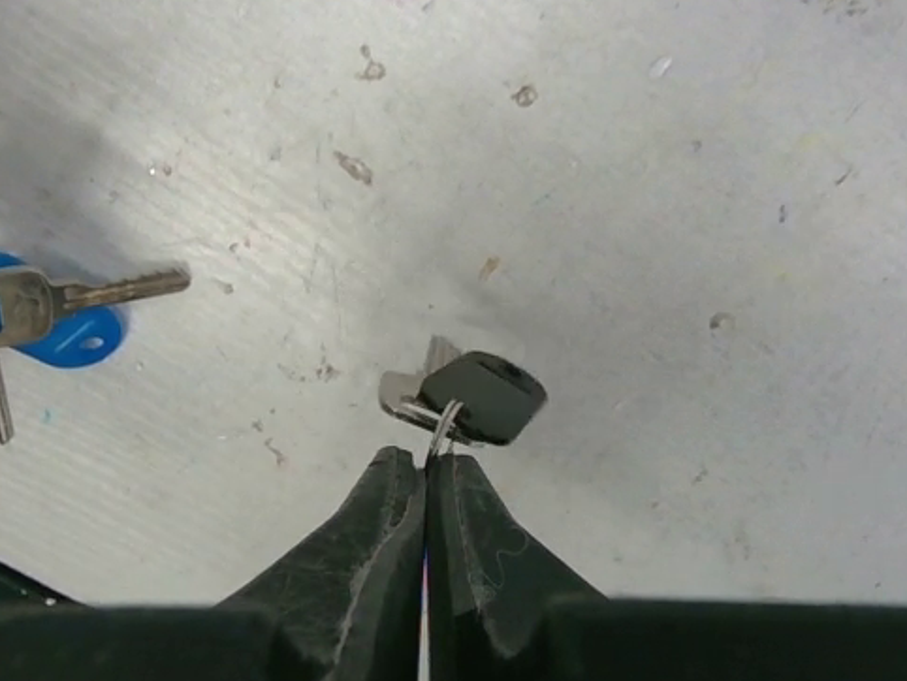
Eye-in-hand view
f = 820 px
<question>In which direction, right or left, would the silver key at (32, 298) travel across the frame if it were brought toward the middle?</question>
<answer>right</answer>
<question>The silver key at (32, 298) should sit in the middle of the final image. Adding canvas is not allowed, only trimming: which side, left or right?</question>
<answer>right</answer>
